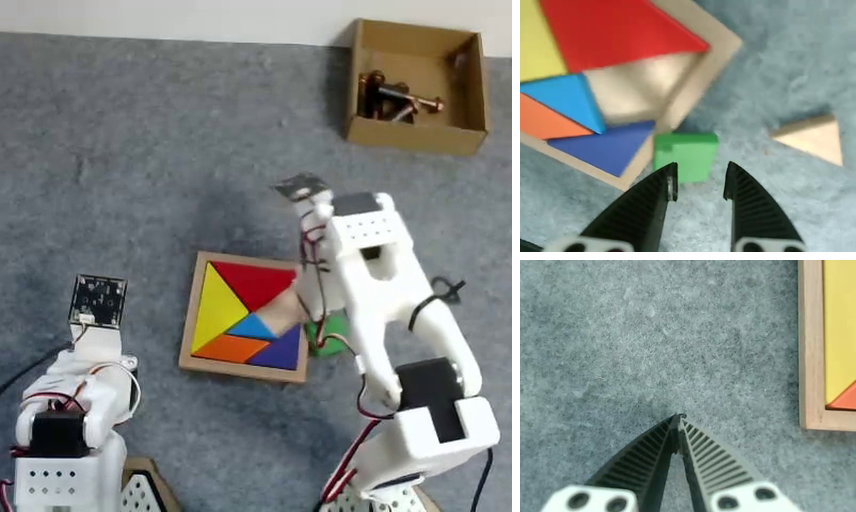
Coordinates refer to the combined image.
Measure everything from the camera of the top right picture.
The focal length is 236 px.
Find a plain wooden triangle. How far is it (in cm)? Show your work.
Position in the image: (812, 139)
Edges: (805, 151), (819, 114)
Apparent span = sqrt((819 - 805)^2 + (151 - 114)^2) = 40 px
Real span: about 2.2 cm
Distance from the camera = focal length * real span / apparent span = 236 * 2.2 / 40 = 13.0 cm
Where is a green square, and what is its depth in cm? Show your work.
Position in the image: (685, 155)
Edges: (652, 158), (713, 158)
Apparent span = 713 - 652 = 61 px
Real span: about 3.4 cm
Distance from the camera = focal length * real span / apparent span = 236 * 3.4 / 61 = 13.2 cm
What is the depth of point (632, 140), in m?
0.136
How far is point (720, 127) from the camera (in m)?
0.137
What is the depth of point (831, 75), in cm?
11.8
